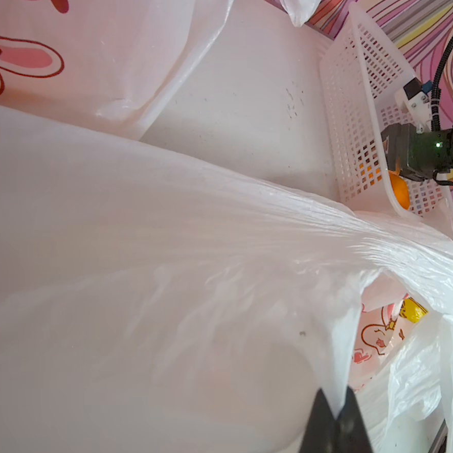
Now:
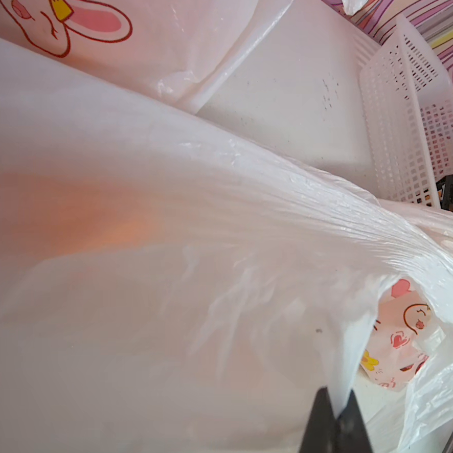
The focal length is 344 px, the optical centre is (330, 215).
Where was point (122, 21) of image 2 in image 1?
[53, 56]
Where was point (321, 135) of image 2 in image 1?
[286, 144]
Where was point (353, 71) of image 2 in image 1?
[318, 77]
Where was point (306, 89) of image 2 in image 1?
[268, 100]
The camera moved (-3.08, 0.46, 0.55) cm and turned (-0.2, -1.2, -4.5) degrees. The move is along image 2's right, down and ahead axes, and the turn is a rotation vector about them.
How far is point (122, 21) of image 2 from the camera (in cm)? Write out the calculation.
Match in image 1: (53, 56)
Lens distortion: small, but non-square pixels can throw off triangulation
Depth: about 19.5 cm
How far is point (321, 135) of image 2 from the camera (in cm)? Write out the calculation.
Match in image 1: (286, 144)
Lens distortion: small, but non-square pixels can throw off triangulation
Depth: about 47.2 cm
